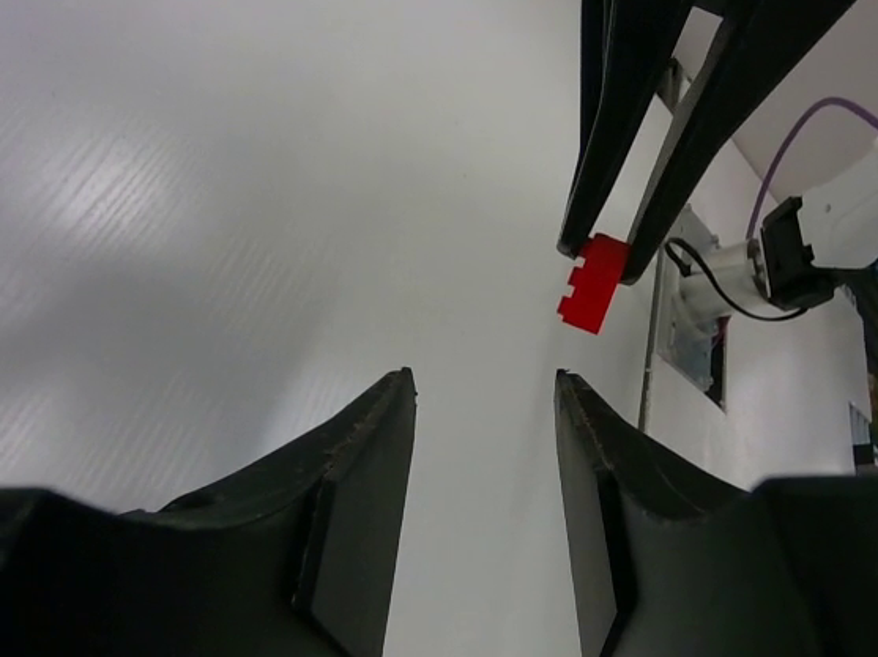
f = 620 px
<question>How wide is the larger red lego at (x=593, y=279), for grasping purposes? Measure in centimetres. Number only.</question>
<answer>1.2</answer>
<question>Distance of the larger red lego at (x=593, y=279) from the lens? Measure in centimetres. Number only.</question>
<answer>15.2</answer>
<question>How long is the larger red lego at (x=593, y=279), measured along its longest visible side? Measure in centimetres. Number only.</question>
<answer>2.4</answer>
